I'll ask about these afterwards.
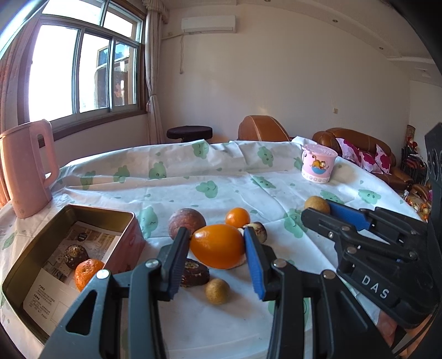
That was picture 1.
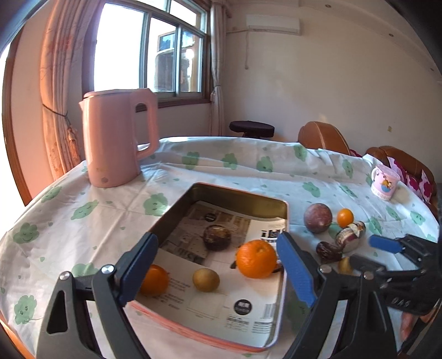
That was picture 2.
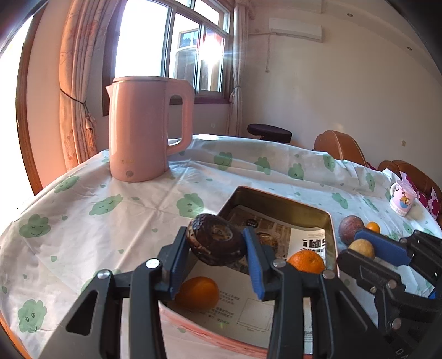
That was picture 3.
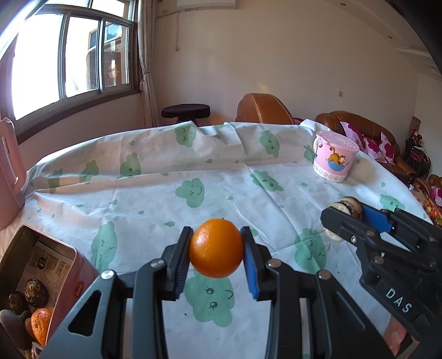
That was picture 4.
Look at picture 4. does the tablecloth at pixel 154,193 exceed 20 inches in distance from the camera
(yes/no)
no

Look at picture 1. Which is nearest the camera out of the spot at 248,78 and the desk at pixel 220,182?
the desk at pixel 220,182

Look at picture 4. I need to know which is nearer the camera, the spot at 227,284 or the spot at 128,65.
the spot at 227,284

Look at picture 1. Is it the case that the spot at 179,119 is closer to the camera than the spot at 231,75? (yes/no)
no

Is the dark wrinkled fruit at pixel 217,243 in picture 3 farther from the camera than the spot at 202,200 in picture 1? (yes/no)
no

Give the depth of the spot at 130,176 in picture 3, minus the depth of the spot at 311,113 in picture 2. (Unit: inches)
-66.0 inches

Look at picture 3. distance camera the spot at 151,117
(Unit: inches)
11.3 inches

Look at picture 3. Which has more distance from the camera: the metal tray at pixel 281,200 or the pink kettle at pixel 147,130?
the pink kettle

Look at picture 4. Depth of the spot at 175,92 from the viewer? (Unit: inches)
80.8 inches

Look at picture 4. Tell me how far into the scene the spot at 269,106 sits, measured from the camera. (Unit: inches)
44.9 inches

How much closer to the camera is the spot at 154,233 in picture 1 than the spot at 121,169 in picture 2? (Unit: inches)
4.2 inches

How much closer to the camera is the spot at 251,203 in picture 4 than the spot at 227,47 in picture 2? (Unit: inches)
65.9 inches

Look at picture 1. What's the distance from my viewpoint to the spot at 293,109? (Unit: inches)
84.8 inches

